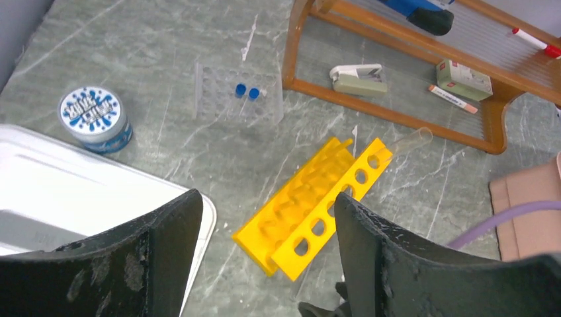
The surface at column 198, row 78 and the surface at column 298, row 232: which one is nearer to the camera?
The surface at column 298, row 232.
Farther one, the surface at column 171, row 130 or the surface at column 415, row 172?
The surface at column 415, row 172.
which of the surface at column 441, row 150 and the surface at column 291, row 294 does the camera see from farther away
The surface at column 441, row 150.
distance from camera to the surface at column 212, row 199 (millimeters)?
~402 millimeters.
